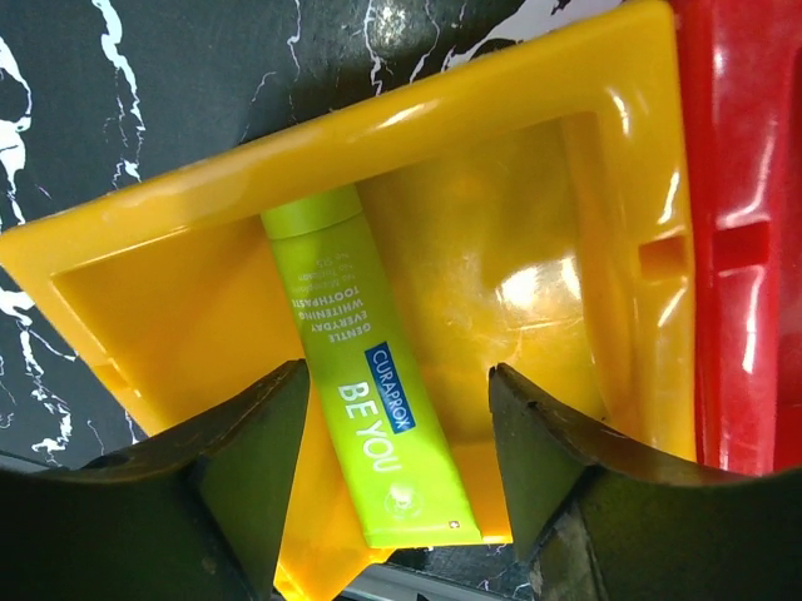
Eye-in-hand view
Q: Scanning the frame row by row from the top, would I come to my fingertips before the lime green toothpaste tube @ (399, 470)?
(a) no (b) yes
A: (b) yes
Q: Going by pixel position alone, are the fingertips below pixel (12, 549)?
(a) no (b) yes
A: (a) no
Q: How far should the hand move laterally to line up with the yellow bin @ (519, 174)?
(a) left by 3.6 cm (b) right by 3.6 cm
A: (b) right by 3.6 cm
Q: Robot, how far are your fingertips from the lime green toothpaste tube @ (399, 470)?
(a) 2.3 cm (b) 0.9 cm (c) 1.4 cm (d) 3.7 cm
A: (d) 3.7 cm
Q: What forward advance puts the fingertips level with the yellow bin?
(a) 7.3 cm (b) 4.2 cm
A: (b) 4.2 cm
